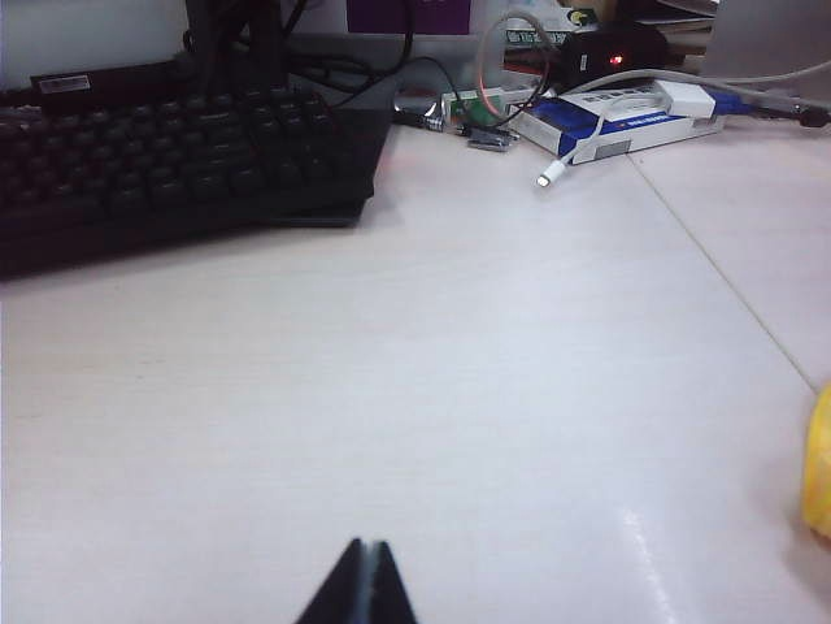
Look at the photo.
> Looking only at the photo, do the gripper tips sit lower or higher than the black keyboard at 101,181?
In the photo, the gripper tips appear lower than the black keyboard at 101,181.
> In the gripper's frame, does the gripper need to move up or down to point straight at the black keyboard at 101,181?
Move down.
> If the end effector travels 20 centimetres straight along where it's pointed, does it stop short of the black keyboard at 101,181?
yes
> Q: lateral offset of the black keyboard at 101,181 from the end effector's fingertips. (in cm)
Probably 19.4 centimetres left.
